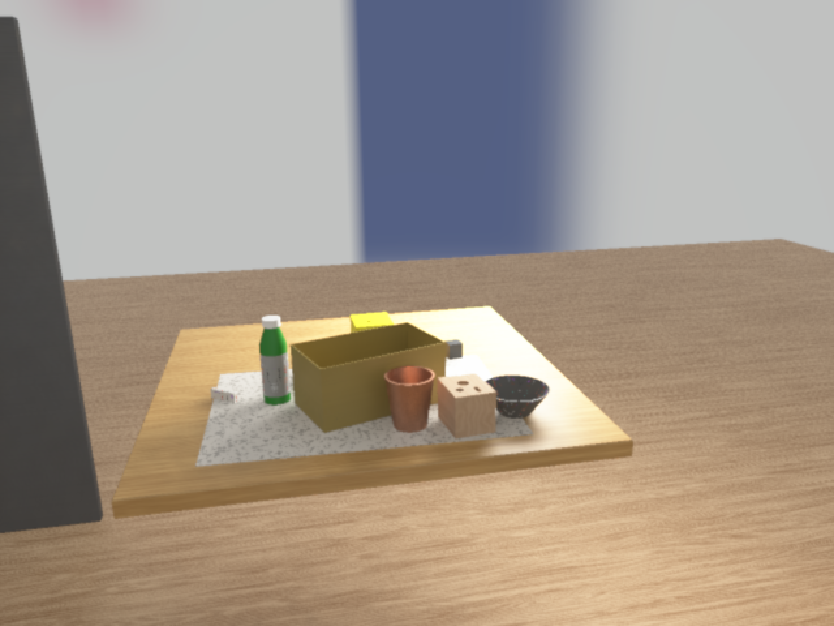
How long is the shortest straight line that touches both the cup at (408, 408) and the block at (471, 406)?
0.6 in
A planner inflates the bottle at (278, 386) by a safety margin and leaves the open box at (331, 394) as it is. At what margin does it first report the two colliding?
0.5 in
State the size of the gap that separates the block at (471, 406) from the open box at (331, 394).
1.7 in
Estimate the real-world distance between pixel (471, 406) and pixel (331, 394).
8.4 in
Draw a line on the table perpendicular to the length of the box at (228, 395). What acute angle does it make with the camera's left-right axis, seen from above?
64 degrees
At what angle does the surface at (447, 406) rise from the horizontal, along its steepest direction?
90 degrees
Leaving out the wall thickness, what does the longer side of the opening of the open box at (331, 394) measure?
8.7 in
